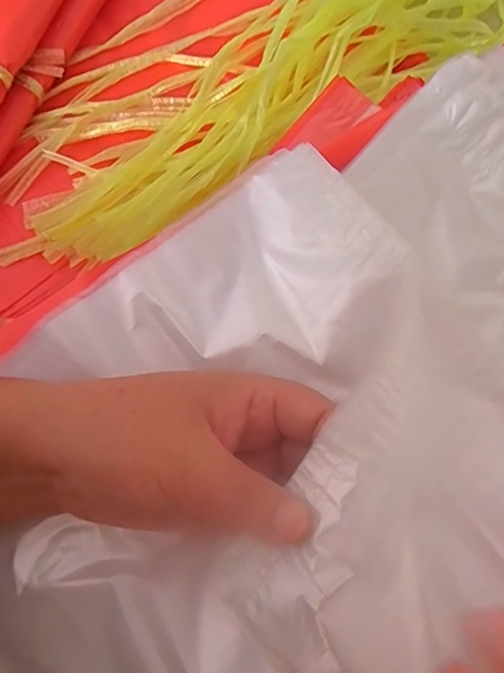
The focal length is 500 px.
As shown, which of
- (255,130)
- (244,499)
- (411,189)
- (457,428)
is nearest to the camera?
(244,499)

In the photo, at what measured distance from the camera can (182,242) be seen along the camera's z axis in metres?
0.28

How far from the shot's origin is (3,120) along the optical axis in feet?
1.34

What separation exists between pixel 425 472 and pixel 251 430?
0.08 m

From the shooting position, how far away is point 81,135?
0.42 meters

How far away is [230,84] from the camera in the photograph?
383 millimetres

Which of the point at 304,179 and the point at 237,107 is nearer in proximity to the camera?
the point at 304,179

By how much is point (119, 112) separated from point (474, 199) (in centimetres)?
30.5

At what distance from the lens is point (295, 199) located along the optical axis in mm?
260

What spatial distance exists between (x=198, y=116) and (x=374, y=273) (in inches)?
9.11

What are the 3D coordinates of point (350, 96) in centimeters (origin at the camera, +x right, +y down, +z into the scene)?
(6.5, -15.7, 31.9)

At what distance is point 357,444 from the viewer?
0.19 metres

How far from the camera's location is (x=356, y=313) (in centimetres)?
23.7

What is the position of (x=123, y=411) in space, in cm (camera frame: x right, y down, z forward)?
(-5.1, 3.0, 20.5)

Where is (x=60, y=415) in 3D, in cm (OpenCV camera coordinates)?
(-7.9, 3.3, 21.1)

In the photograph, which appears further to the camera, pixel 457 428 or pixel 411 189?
pixel 411 189

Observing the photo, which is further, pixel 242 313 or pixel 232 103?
pixel 232 103

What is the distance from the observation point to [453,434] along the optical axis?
22.6 cm

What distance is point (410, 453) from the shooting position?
0.739ft

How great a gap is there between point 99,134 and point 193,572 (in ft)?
1.13

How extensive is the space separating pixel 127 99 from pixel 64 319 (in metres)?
0.24

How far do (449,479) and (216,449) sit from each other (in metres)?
0.11

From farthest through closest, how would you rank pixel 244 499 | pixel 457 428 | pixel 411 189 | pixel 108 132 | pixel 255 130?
pixel 108 132, pixel 255 130, pixel 411 189, pixel 457 428, pixel 244 499
